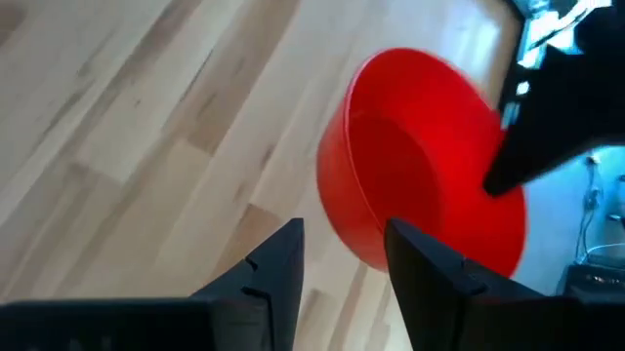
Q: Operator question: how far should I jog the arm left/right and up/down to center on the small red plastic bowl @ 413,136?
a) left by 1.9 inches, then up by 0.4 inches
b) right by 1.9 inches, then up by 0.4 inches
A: b) right by 1.9 inches, then up by 0.4 inches
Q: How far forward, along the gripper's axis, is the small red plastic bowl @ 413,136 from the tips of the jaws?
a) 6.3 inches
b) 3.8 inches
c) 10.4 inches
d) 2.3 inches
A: b) 3.8 inches
